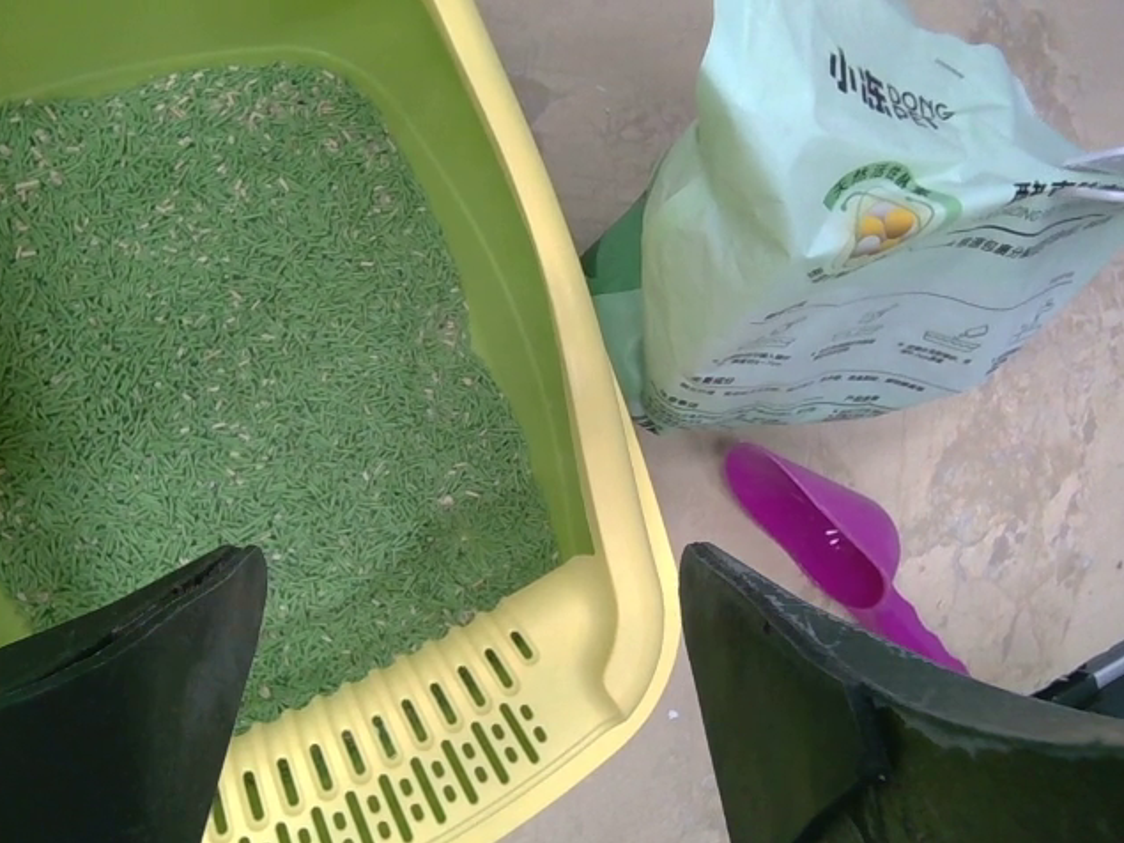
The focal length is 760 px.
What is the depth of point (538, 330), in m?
0.34
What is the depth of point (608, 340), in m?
0.34
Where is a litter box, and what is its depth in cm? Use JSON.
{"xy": [416, 762], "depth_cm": 27.8}
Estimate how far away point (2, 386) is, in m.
0.31
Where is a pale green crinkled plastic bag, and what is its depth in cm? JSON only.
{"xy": [869, 231], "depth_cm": 22.0}
